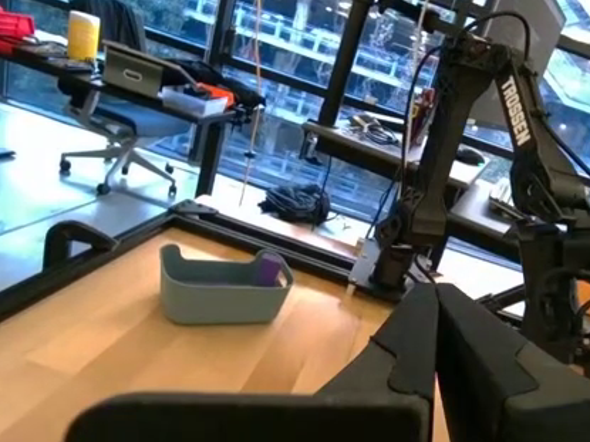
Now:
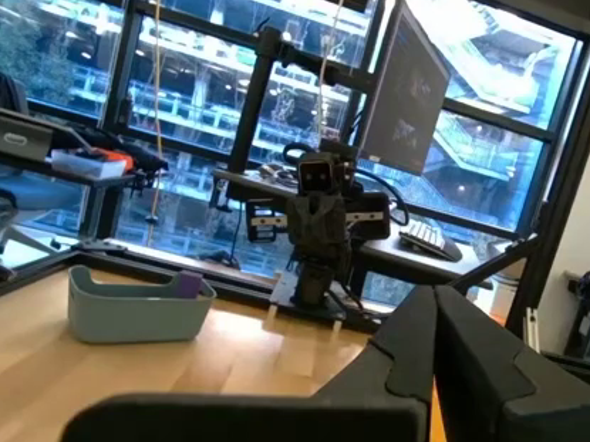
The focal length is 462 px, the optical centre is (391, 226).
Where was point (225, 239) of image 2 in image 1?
[319, 165]
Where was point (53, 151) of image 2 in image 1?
[163, 88]
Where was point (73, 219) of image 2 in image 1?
[184, 144]
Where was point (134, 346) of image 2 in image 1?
[217, 327]
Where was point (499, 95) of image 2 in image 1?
out of view
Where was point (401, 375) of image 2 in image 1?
on the gripper
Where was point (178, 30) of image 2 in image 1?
out of view
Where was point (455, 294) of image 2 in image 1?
on the gripper
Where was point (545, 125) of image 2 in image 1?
out of view
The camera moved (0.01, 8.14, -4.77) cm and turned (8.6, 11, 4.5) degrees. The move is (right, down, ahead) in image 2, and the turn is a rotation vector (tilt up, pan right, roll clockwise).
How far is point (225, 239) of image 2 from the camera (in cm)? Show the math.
In image 1: (319, 165)
Lens distortion: small
With the camera's turn undone = (319, 165) rotated by (-8.6, -11, -4.5) degrees = (223, 243)
Parallax in y = 243 - 239 = 4 px, too small to triangulate
Depth: about 340.9 cm
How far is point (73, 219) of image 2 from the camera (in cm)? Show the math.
In image 1: (184, 144)
Lens distortion: small
With the camera's turn undone = (184, 144) rotated by (-8.6, -11, -4.5) degrees = (66, 231)
Parallax in y = 231 - 219 = 12 px
Pixels from centre = 231 - 226 = 5 px
Depth = (focal length * move down - pixels from centre * move ahead) / parallax = (462 * 8.14 - 5 * (-4.77)) / 12 = (3760.68 - (-23.85)) / 12 = 3784.53 / 12 = 315.4 cm
